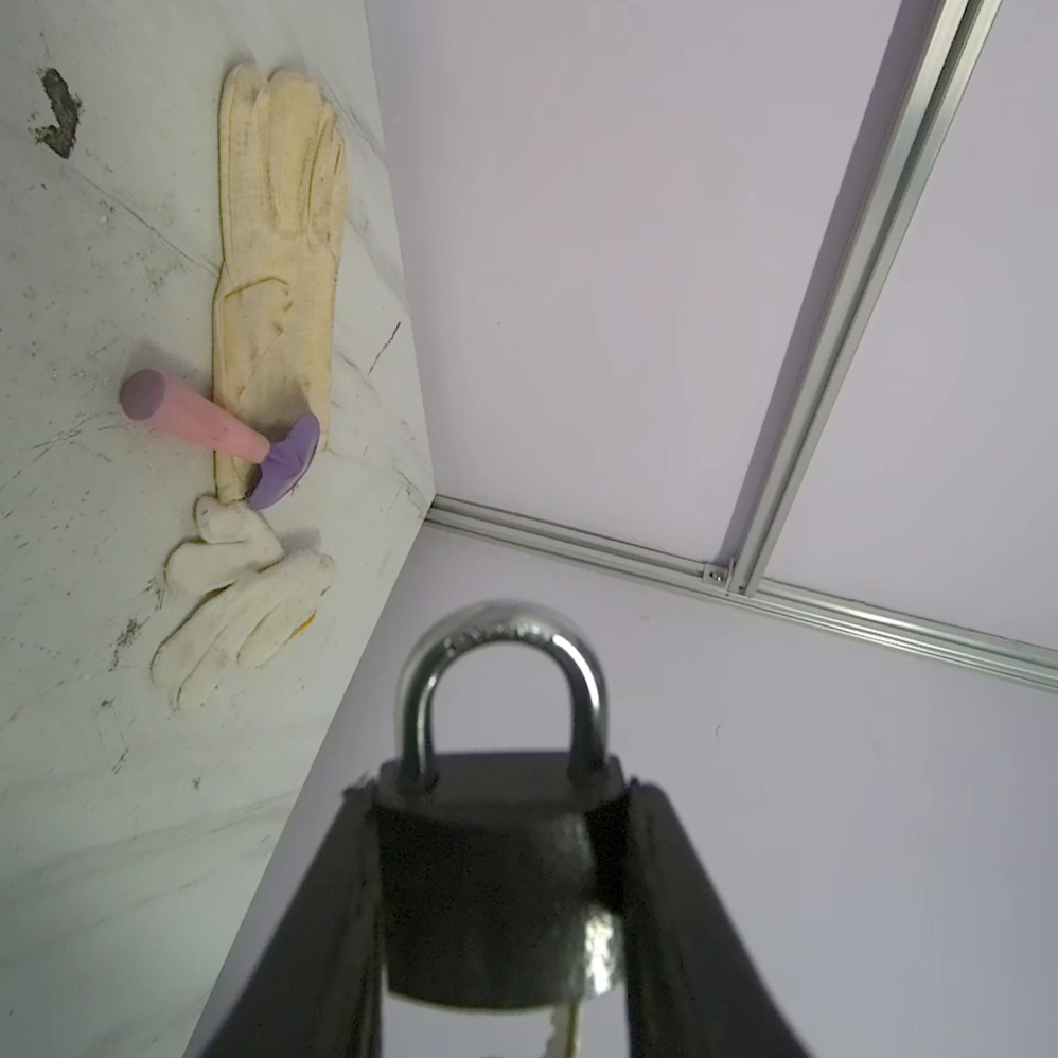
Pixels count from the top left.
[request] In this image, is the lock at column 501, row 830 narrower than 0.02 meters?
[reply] no
